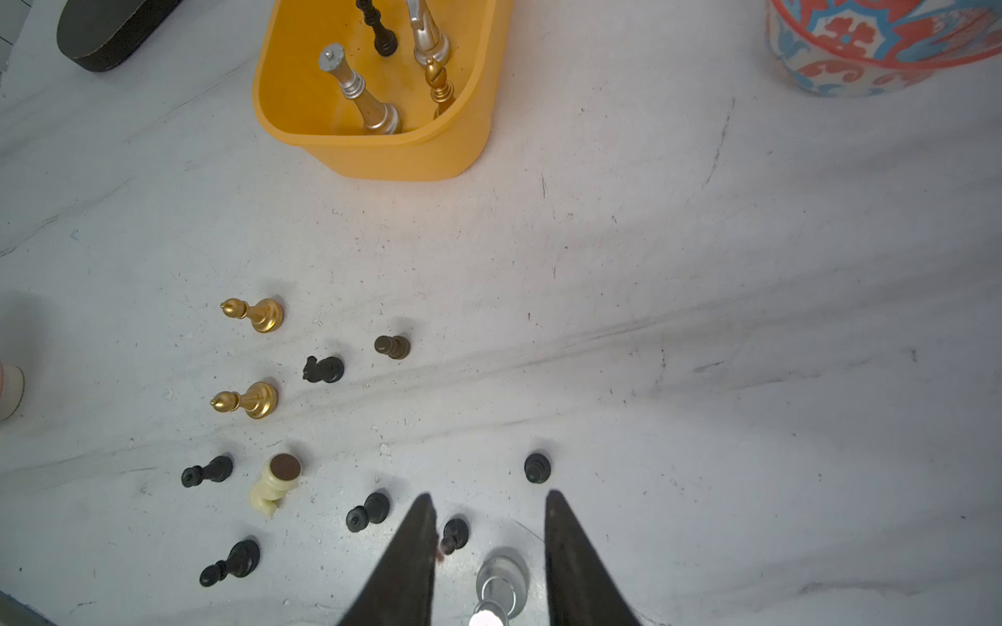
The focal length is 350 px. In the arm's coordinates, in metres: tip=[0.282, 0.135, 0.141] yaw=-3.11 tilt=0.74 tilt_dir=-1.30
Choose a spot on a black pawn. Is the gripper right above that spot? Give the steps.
Black pawn: pixel (454, 533)
Where the gripper would land: (533, 456)
Gap right in the picture ≈ -0.048 m
Gap up in the picture ≈ -0.040 m
Picture right, in the arm's axes = (cos(yaw), sin(yaw)) = (cos(-3.11), sin(-3.11)) = (-1.000, -0.032)
Picture up, in the arm's axes = (-sin(yaw), cos(yaw)) = (0.032, -1.000)
Move = gap right × picture right + gap up × picture up = -0.048 × (-1.000, -0.032) + (-0.040) × (0.032, -1.000) = (0.047, 0.042) m
Target = tip + move = (0.282, 0.135) + (0.047, 0.042) = (0.329, 0.177) m
Length of the move = √(0.047² + 0.042²) = 0.063 m
Lined up (within 0.02 m)? 0.063 ≥ 0.02, so no
